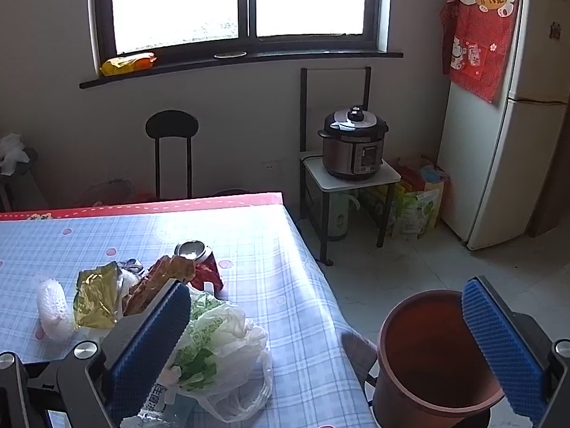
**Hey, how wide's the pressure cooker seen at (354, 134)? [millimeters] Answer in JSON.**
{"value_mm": 266}

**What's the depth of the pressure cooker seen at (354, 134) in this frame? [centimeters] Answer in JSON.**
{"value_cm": 134.2}

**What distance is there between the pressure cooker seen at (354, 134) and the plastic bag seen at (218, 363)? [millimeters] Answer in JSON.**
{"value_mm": 1096}

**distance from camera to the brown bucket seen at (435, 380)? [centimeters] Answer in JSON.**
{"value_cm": 61.0}

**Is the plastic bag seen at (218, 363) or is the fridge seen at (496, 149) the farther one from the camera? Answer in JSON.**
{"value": "fridge"}

